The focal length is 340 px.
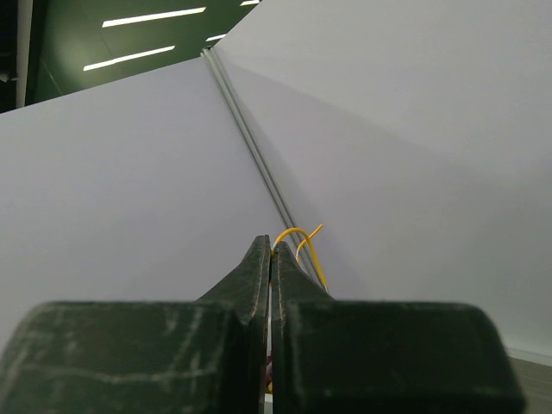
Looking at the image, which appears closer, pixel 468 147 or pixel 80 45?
pixel 468 147

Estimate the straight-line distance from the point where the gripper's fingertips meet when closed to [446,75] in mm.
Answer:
588

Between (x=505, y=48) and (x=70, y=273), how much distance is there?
3.009 ft

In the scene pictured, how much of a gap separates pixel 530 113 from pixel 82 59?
254.9 centimetres

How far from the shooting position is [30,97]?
2.41 m

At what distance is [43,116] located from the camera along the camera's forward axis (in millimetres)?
719

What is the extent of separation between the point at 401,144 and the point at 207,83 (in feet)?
1.89

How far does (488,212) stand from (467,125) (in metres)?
0.18

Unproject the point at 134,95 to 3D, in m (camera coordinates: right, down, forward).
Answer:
(-0.358, -0.278, 0.839)

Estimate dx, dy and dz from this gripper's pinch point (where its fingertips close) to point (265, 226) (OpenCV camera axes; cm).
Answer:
(-3.5, 4.3, 90.4)

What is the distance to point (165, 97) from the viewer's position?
0.89 meters

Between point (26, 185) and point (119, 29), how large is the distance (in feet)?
6.49

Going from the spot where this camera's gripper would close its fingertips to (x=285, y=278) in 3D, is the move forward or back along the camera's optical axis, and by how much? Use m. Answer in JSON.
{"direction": "back", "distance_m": 0.052}

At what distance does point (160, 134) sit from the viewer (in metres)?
0.87

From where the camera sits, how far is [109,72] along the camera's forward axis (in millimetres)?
2388

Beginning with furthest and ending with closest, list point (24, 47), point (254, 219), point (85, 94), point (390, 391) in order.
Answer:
point (24, 47), point (254, 219), point (85, 94), point (390, 391)

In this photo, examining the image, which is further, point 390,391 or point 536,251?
point 536,251

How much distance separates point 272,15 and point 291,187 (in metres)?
0.47

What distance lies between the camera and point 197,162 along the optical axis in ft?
3.06

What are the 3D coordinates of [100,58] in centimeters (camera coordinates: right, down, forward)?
(-120.9, -101.5, 228.5)

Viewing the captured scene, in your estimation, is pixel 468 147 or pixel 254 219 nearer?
pixel 468 147

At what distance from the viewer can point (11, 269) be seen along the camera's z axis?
2.193 ft

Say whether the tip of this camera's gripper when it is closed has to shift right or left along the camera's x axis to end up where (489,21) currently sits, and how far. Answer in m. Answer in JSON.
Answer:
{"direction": "right", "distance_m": 0.328}

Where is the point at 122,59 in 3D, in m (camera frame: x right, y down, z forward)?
(-1.102, -1.053, 2.387)

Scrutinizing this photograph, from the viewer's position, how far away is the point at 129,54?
239.1 cm

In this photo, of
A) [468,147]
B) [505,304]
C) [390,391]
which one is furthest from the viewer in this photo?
[505,304]

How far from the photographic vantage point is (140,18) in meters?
2.23
